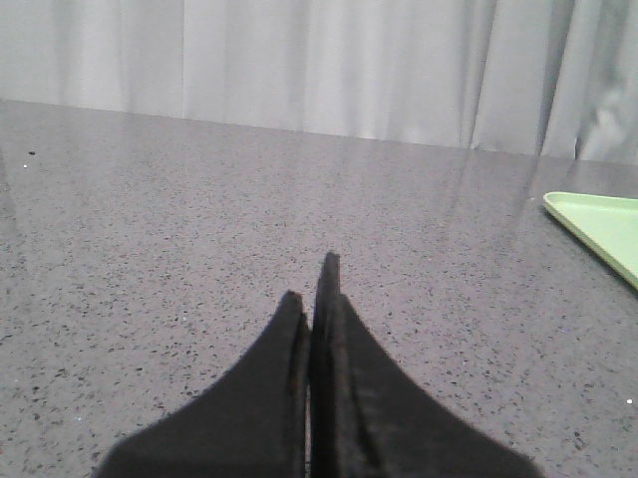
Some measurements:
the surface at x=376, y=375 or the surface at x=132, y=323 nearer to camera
the surface at x=376, y=375
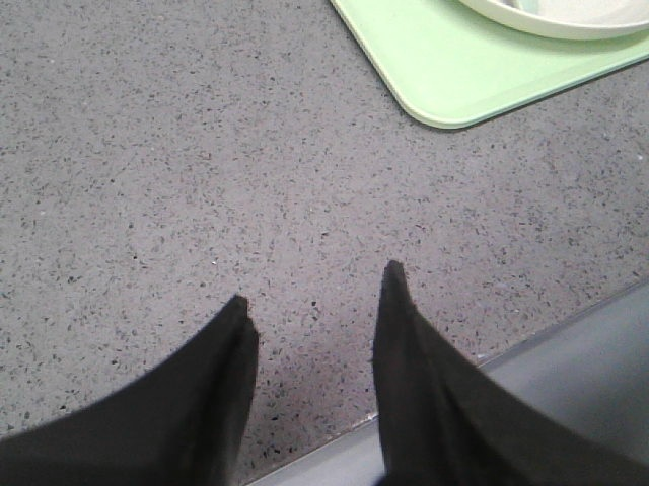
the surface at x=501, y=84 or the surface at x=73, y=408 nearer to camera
the surface at x=73, y=408
